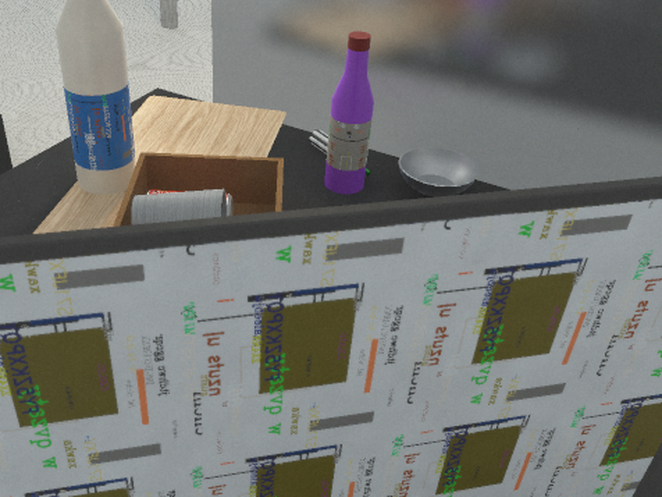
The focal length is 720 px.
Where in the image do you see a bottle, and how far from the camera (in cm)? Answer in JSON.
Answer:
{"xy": [351, 120], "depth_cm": 100.6}

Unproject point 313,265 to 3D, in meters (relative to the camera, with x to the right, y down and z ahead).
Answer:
(-0.008, 0.008, 0.340)

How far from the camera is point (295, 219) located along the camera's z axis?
322mm

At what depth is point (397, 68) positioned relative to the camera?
1.327m

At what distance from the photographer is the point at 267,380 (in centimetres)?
37.8

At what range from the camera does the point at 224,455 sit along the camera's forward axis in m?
0.406

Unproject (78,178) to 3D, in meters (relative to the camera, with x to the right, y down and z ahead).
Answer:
(-0.372, -0.103, 1.028)

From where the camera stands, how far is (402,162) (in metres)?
1.107

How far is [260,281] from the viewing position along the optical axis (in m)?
0.337

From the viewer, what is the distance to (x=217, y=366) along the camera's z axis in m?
0.362

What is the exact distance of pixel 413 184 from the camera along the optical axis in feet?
3.486

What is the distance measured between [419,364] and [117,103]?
2.301 ft
